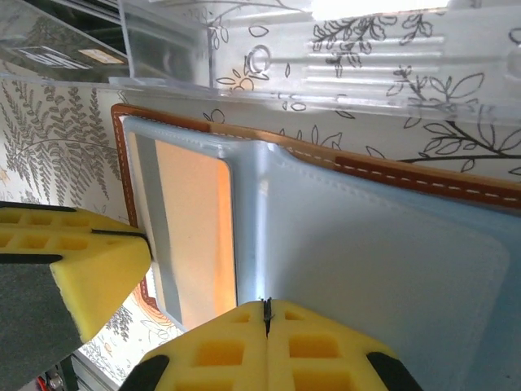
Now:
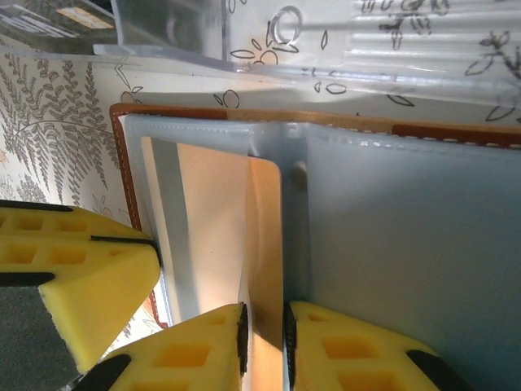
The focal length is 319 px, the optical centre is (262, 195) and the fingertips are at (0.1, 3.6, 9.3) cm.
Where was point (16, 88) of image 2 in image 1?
[22, 111]
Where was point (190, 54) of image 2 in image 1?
[185, 84]
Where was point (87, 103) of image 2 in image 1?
[91, 123]
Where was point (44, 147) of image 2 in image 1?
[47, 163]
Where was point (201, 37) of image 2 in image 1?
[192, 68]
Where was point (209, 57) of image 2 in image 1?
[199, 85]
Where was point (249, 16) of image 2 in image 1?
[230, 52]
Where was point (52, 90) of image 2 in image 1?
[58, 112]
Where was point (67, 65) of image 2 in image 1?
[73, 90]
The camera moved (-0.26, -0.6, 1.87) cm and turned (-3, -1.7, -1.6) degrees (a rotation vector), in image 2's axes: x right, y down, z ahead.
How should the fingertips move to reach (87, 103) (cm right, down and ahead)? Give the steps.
Match in image 1: (91, 123)
Lens distortion: small
With the camera's turn undone = (91, 123) rotated by (3, 1.7, 1.6) degrees = (103, 102)
Shift in x = 103 - 87 = 16 px
Pixels from centre = 103 - 262 = -159 px
Depth = (focal length × move right - pixels from centre × move ahead) / shift = (319 × (-0.26) - (-159) × 1.87) / 16 = (-82.94 - (-297.33)) / 16 = 214.39 / 16 = 13.4 cm
Right of the camera ≈ -7.5 cm
Down from the camera ≈ -3.9 cm
From the fingertips = (right, down, depth) - fingertips = (-7.5, -3.9, 13.4) - (0.1, 3.6, 9.3) = (-7.6, -7.5, 4.1) cm
Between the fingers? no
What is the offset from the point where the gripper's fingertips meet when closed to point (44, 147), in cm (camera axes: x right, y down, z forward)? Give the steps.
Match in image 1: (47, 163)
Lens distortion: small
With the camera's turn undone = (47, 163) rotated by (3, 1.7, 1.6) degrees = (60, 141)
Shift in x = 60 - 44 = 16 px
Pixels from centre = 60 - 262 = -202 px
Depth = (focal length × move right - pixels from centre × move ahead) / shift = (319 × (-0.26) - (-202) × 1.87) / 16 = (-82.94 - (-377.74)) / 16 = 294.8 / 16 = 18.4 cm
Right of the camera ≈ -12.8 cm
Down from the camera ≈ -2.8 cm
From the fingertips = (right, down, depth) - fingertips = (-12.8, -2.8, 18.4) - (0.1, 3.6, 9.3) = (-12.9, -6.4, 9.1) cm
Between the fingers? no
